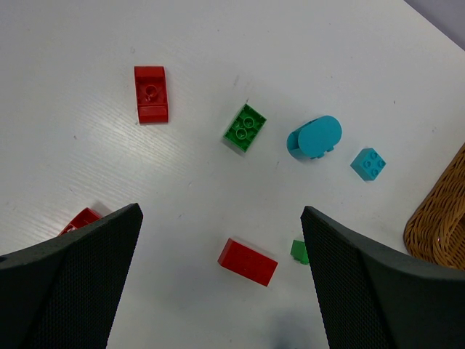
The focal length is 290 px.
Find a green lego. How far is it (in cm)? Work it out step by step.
Location: (241, 134)
Opposite edges: (234, 143), (255, 111)
Span in the image = sqrt((255 - 234)^2 + (143 - 111)^2) = 38 px
Physical span ≈ 4.6 cm
Distance from the camera = focal length * physical span / span in the image = 290 * 4.6 / 38 = 35.1 cm
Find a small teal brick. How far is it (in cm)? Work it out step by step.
Location: (368, 163)
Opposite edges: (358, 154), (378, 174)
Span in the image = sqrt((378 - 358)^2 + (174 - 154)^2) = 28 px
Physical span ≈ 3.6 cm
Distance from the camera = focal length * physical span / span in the image = 290 * 3.6 / 28 = 37.3 cm
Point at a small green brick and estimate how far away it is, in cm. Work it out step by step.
Location: (298, 251)
Opposite edges: (295, 240), (301, 262)
Span in the image = sqrt((301 - 295)^2 + (262 - 240)^2) = 23 px
Physical span ≈ 2.9 cm
Distance from the camera = focal length * physical span / span in the image = 290 * 2.9 / 23 = 36.6 cm
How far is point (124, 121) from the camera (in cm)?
31.0
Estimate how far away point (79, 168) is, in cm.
29.8
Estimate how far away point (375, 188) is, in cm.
39.2
